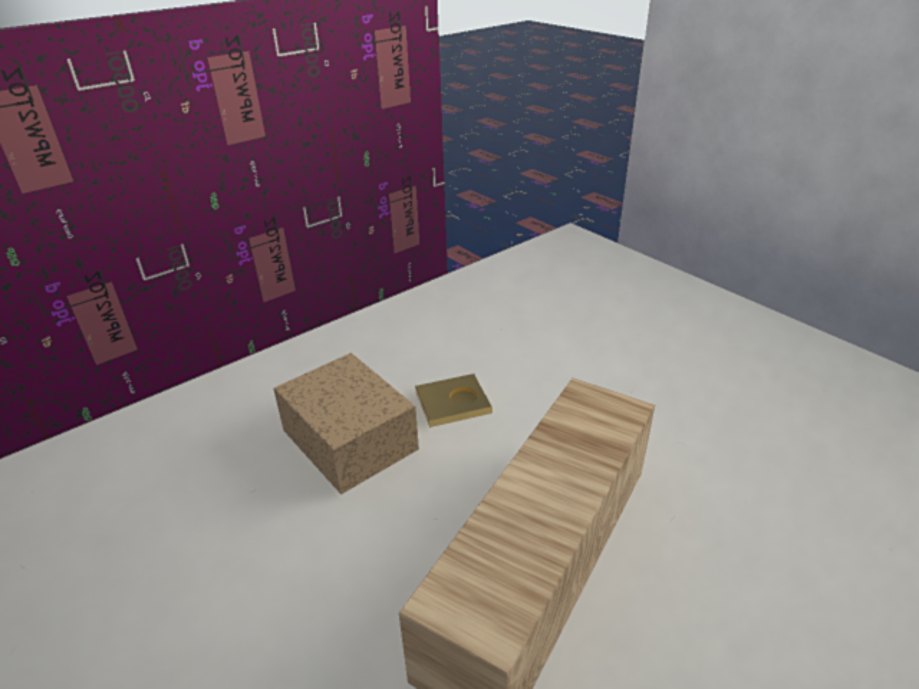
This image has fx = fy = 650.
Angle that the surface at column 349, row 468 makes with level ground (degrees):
90°
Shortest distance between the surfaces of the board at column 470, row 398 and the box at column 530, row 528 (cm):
8 centimetres
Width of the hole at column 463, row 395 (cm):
3 centimetres
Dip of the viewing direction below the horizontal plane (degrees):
35°
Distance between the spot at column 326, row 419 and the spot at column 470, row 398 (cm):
15 centimetres
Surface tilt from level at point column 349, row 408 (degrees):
0°
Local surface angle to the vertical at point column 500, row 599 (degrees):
90°
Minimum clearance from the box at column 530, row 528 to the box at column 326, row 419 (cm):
11 centimetres
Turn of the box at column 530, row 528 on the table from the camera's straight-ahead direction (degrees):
32°
